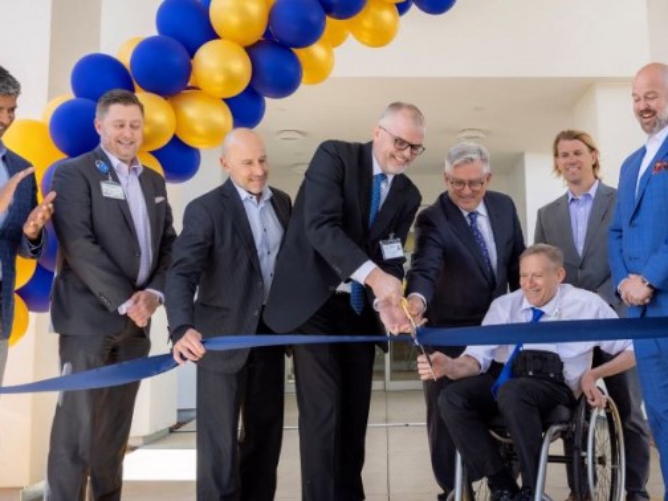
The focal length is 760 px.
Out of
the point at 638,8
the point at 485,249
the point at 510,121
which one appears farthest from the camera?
the point at 510,121

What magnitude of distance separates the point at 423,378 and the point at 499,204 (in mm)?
826

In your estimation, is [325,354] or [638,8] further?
[638,8]

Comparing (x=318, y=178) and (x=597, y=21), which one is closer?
(x=318, y=178)

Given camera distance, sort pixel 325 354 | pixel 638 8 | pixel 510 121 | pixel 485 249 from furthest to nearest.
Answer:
pixel 510 121, pixel 638 8, pixel 485 249, pixel 325 354

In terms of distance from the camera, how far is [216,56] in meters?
3.11

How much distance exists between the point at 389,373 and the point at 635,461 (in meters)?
7.15

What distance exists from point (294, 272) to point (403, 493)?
1.74 m

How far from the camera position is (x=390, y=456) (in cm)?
472

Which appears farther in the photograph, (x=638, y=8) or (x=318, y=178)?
(x=638, y=8)

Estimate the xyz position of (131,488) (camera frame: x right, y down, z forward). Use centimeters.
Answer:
(-103, 121, 397)

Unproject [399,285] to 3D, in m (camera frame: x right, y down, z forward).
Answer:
(0.19, 0.10, 2.13)

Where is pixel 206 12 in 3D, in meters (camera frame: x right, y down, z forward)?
(-0.54, -1.01, 3.28)

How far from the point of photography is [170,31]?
3.27 metres

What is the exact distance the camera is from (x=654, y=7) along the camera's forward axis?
4.12 metres

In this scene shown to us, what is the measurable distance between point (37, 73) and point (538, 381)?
2677 millimetres

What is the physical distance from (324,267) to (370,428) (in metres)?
3.96

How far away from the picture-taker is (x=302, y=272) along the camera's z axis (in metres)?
2.36

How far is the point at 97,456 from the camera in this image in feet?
8.54

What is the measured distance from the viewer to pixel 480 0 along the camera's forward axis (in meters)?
5.91

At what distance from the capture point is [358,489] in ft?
8.57

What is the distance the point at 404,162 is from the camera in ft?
7.71

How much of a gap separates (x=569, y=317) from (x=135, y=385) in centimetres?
155
